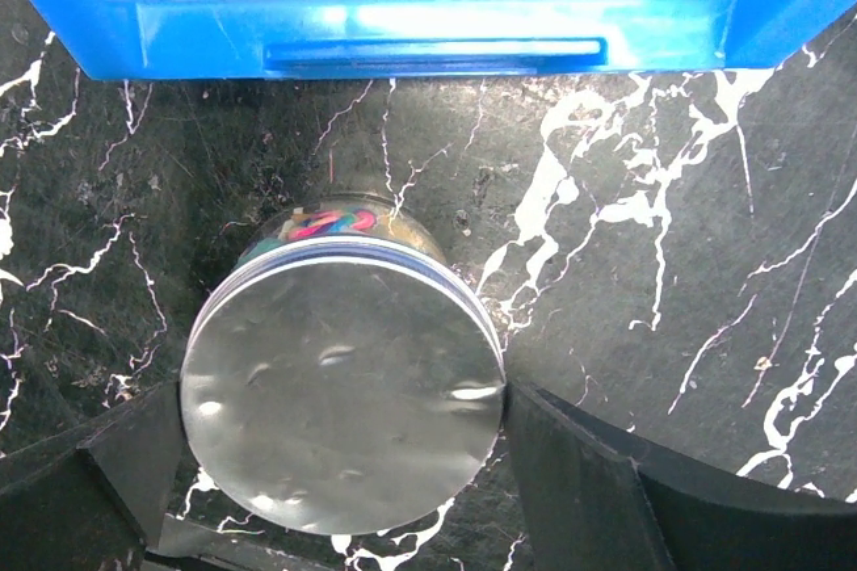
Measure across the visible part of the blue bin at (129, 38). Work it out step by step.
Actual size ≈ 15.0 cm
Edge pixels: (61, 40), (807, 40)
Size in the image = 807 - 61 = 746 px
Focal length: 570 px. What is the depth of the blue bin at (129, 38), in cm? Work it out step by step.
Distance from the camera = focal length × actual size / size in the image = 570 × 15.0 / 746 = 11.5 cm
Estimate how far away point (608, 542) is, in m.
0.089
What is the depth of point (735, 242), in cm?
19.8
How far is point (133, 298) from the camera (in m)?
0.201
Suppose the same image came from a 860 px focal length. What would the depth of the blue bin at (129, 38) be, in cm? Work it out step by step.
Distance from the camera = focal length × actual size / size in the image = 860 × 15.0 / 746 = 17.3 cm
